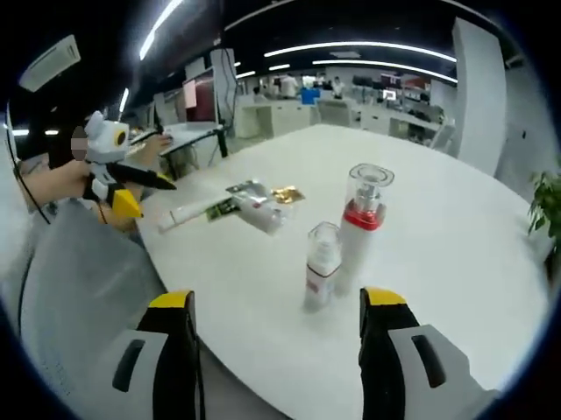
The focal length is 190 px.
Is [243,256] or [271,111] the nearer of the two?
[243,256]

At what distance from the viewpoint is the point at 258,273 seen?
0.28 meters

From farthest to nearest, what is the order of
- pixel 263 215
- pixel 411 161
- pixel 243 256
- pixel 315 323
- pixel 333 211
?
1. pixel 411 161
2. pixel 333 211
3. pixel 263 215
4. pixel 243 256
5. pixel 315 323

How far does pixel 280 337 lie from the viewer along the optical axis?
0.19 metres

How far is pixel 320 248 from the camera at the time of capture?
0.16 m

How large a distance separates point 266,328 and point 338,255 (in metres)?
0.13

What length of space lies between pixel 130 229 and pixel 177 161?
1.43m

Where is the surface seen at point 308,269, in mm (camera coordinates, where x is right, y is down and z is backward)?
(32, 60, -180)

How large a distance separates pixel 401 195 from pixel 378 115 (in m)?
2.05

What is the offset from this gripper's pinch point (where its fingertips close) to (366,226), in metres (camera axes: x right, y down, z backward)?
(0.071, -0.041, -0.030)

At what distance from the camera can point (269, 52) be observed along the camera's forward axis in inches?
157.68

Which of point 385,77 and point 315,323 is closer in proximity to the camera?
point 315,323

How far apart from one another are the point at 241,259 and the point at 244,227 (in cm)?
8.0

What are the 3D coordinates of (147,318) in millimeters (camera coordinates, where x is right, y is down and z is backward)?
(-65, 55, -65)

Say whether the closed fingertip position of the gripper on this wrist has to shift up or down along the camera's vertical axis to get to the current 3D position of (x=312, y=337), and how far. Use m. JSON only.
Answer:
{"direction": "down", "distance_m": 0.099}

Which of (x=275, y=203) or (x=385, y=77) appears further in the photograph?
(x=385, y=77)

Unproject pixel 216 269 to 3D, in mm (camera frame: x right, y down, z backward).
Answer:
(-101, 96, -286)

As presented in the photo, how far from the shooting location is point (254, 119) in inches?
130.82

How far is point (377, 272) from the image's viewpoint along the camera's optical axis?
247mm

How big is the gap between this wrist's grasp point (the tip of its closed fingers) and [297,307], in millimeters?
121

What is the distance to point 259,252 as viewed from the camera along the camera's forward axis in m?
0.31

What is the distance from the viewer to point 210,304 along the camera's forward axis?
0.761 ft

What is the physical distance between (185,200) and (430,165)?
89.9 cm

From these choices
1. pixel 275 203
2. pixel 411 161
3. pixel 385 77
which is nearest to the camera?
pixel 275 203

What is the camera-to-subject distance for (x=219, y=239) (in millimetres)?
343

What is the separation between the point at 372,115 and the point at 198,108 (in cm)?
208.4

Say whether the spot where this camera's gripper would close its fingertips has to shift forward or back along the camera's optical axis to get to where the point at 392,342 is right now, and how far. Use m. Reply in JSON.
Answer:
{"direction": "back", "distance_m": 0.081}
